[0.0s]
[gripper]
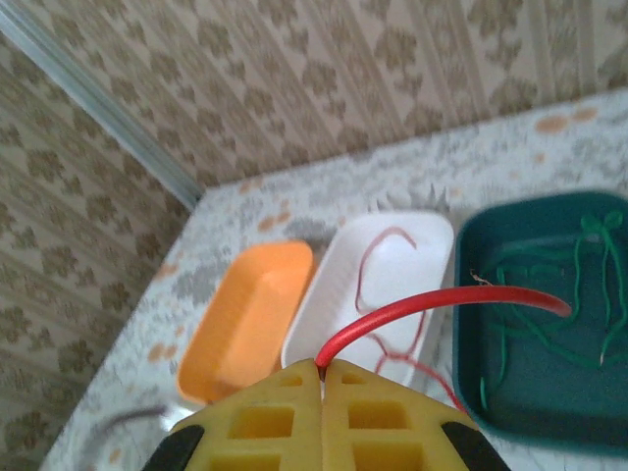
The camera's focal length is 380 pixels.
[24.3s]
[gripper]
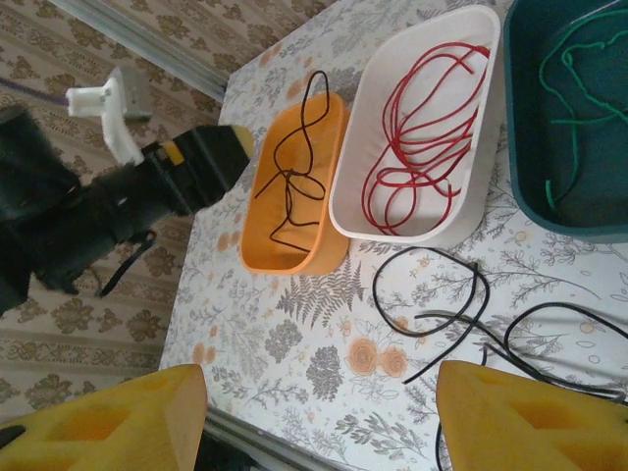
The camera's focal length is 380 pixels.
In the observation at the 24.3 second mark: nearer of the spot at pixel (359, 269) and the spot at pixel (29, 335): the spot at pixel (359, 269)
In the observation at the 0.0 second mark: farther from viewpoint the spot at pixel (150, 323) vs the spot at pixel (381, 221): the spot at pixel (150, 323)
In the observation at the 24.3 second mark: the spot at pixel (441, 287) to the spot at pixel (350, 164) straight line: 170 mm
